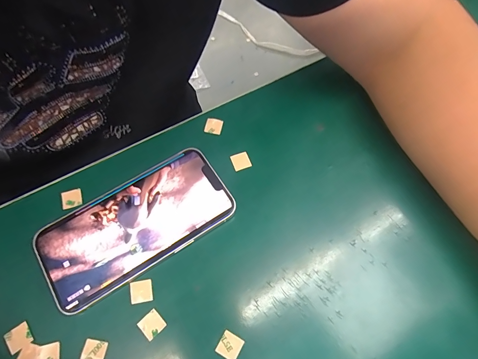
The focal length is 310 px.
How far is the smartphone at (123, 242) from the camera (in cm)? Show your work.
Edges: (47, 282), (217, 176)
Actual size across the line of sight ≈ 15.8 cm
Size in the image = √((217 - 47)² + (282 - 176)²) = 200 px
Depth = focal length · actual size / size in the image = 310 · 15.8 / 200 = 24.5 cm
